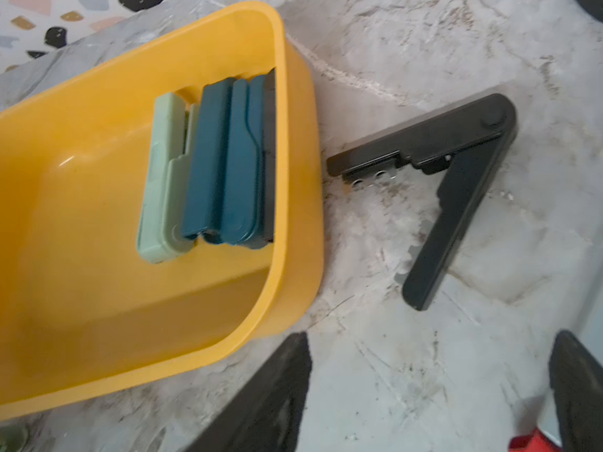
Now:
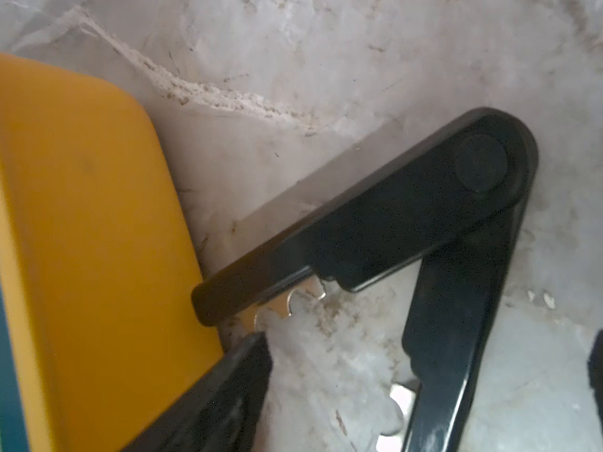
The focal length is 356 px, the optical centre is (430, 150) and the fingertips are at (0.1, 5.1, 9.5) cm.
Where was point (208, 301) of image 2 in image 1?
[335, 164]
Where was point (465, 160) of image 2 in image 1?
[485, 111]
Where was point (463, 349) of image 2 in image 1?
[465, 201]
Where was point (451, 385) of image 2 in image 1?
[456, 217]
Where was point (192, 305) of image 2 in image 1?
[325, 166]
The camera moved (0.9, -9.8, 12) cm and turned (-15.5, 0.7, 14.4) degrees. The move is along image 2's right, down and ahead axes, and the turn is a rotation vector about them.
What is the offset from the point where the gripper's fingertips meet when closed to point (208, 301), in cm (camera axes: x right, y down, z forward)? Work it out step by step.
Same point in image 1: (335, 164)
Lens distortion: small
Without the rotation = (335, 164) rotated by (15.5, -0.7, -14.4) degrees = (323, 92)
Parallax in y = 92 - 301 = -209 px
Pixels from centre = 92 - 150 = -58 px
Depth = (focal length · move down - pixels from centre · move ahead) / parallax = (356 · (-9.8) - (-58) · 12) / (-209) = (-3488.8 - (-696)) / (-209) = -2792.8 / (-209) = 13.4 cm
Right of the camera ≈ -8.4 cm
Down from the camera ≈ 5.3 cm
From the fingertips = (right, down, depth) - fingertips = (-8.4, 5.3, 13.4) - (0.1, 5.1, 9.5) = (-8.5, 0.2, 3.9) cm
Between the fingers? no
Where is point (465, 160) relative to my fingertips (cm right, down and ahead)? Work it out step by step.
Same point in image 1: (485, 111)
Lens distortion: small
Without the rotation = (485, 111) rotated by (15.5, -0.7, -14.4) degrees = (460, -4)
Parallax in y = -4 - 160 = -164 px
Pixels from centre = -4 - 150 = -154 px
Depth = (focal length · move down - pixels from centre · move ahead) / parallax = (356 · (-9.8) - (-154) · 12) / (-164) = (-3488.8 - (-1848)) / (-164) = -1640.8 / (-164) = 10.0 cm
Right of the camera = (x - centre x) · depth / focal length = (465 - 430) · 10.0 / 356 = 1.0 cm
Down from the camera = (y - centre y) · depth / focal length = (160 - 150) · 10.0 / 356 = 0.3 cm
From the fingertips = (right, down, depth) - fingertips = (1.0, 0.3, 10.0) - (0.1, 5.1, 9.5) = (0.9, -4.8, 0.5) cm
Between the fingers? no
